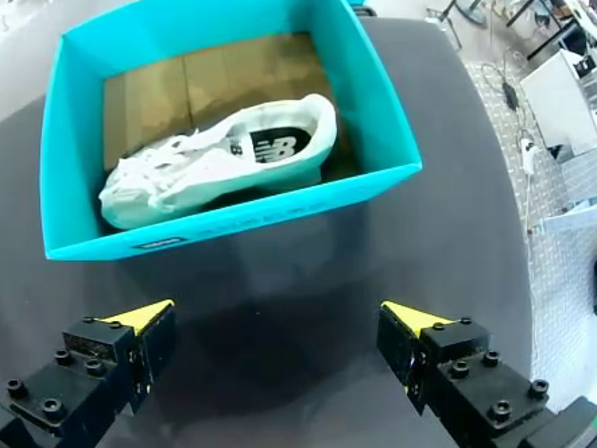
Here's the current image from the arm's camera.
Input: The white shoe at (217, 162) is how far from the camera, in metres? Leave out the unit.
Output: 0.252
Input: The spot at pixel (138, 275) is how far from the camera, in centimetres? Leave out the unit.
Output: 33.2
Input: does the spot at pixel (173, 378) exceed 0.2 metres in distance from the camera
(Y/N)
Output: Y
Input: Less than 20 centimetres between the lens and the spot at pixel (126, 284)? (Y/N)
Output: N
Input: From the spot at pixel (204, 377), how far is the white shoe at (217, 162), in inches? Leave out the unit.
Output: 11.1
